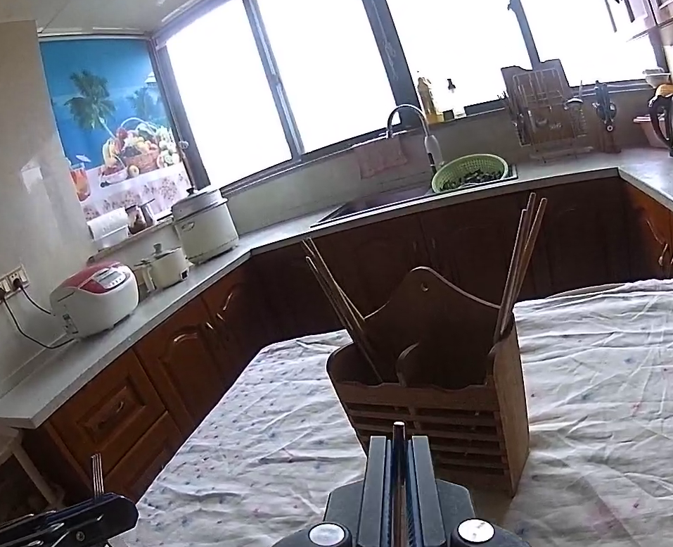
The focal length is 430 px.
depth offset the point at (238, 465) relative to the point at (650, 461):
221 millimetres
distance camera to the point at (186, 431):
1299 millimetres
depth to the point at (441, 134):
1872 millimetres
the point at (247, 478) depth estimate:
459 millimetres
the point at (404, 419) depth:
339 millimetres
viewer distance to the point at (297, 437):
507 millimetres
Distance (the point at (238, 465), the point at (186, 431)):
932 millimetres
